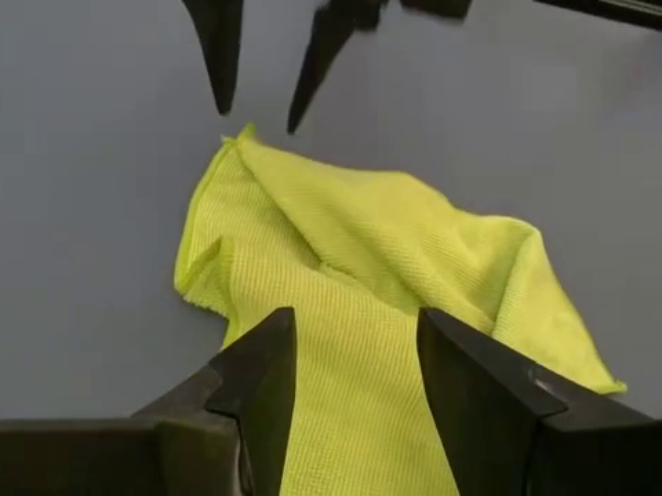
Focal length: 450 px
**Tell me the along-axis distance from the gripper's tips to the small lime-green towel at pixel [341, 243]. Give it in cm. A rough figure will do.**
11 centimeters

